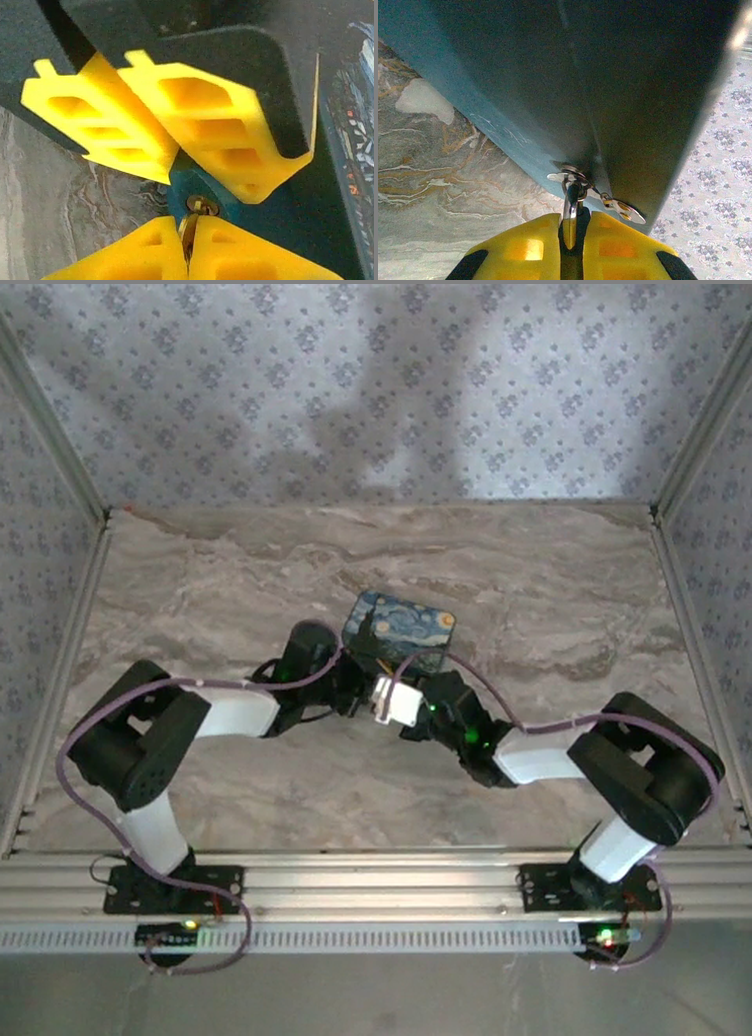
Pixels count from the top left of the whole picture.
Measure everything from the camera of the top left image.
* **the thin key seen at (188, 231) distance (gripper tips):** 1.1 centimeters
